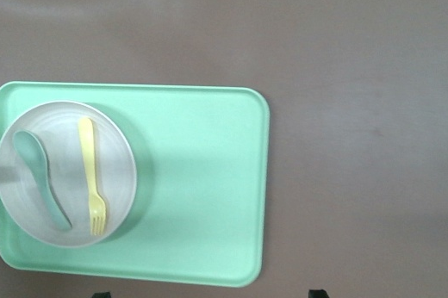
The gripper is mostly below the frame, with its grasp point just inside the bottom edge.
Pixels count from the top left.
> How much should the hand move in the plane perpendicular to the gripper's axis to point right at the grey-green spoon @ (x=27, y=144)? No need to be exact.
26 centimetres left and 7 centimetres up
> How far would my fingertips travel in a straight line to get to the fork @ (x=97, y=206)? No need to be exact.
34 centimetres
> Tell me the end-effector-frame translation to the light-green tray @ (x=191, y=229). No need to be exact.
4 centimetres left, 5 centimetres down and 29 centimetres forward
